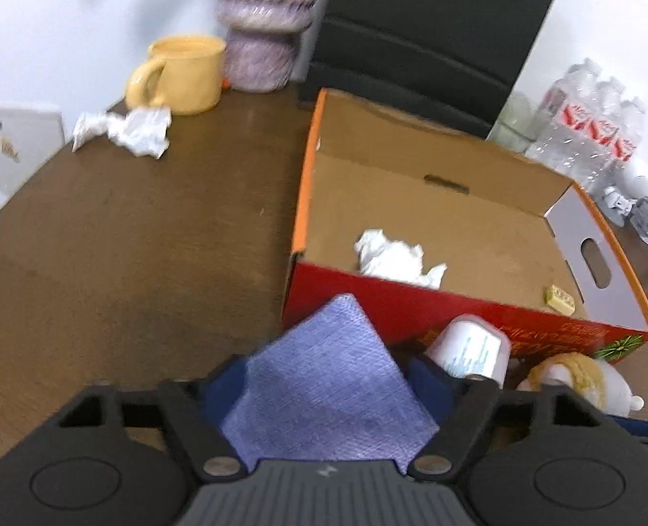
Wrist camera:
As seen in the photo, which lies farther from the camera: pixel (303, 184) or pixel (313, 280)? pixel (303, 184)
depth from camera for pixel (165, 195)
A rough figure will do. ~28 cm
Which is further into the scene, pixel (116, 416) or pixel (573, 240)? pixel (573, 240)
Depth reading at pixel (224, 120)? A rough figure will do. ~38 cm
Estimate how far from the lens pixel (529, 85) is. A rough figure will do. ~46 cm
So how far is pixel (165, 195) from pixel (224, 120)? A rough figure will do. ~15 cm
